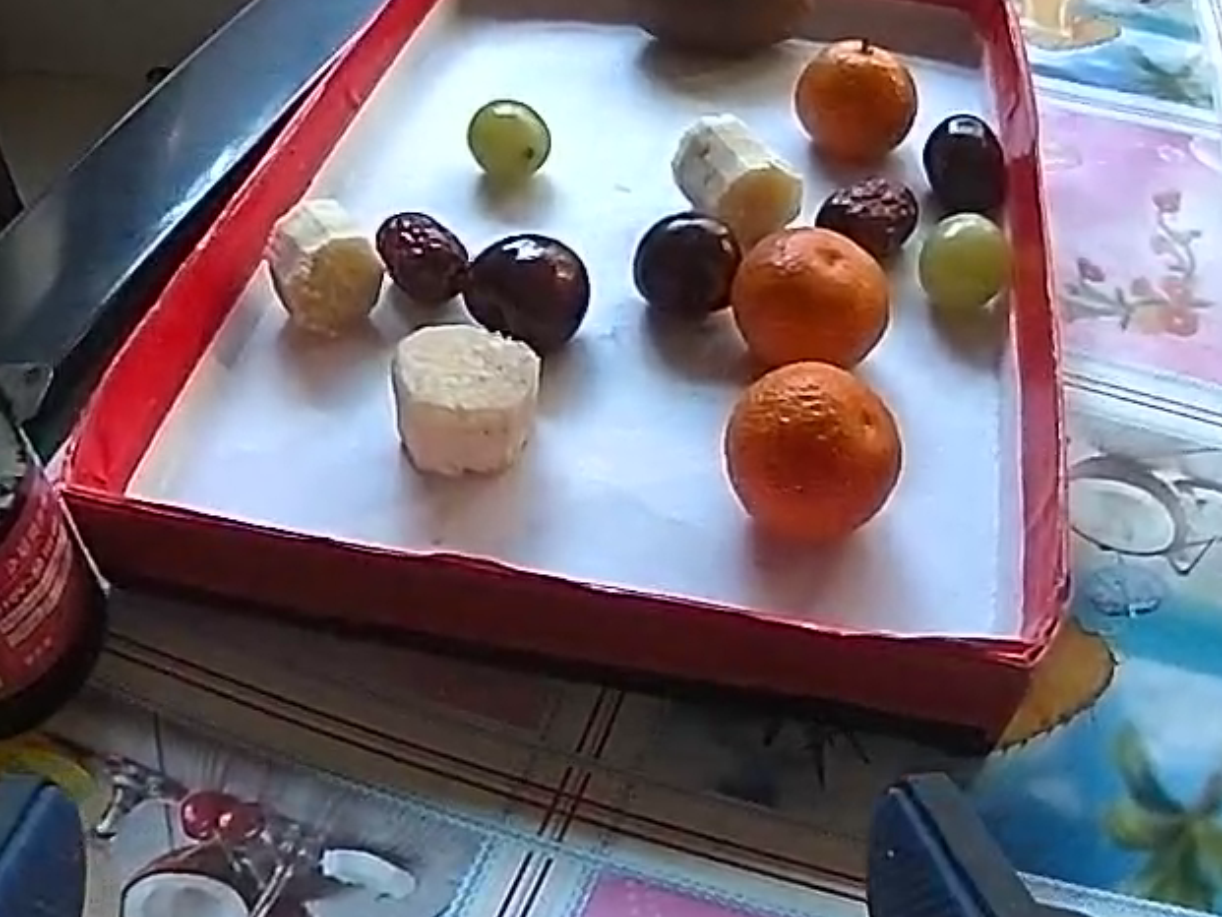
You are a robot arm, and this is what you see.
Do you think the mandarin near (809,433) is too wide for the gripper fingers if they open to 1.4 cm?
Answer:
yes
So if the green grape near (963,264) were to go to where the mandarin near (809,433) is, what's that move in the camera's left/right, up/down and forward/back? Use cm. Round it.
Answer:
6 cm to the left; 4 cm down; 5 cm back
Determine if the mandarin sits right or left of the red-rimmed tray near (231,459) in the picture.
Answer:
right
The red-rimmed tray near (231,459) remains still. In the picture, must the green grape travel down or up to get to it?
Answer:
down
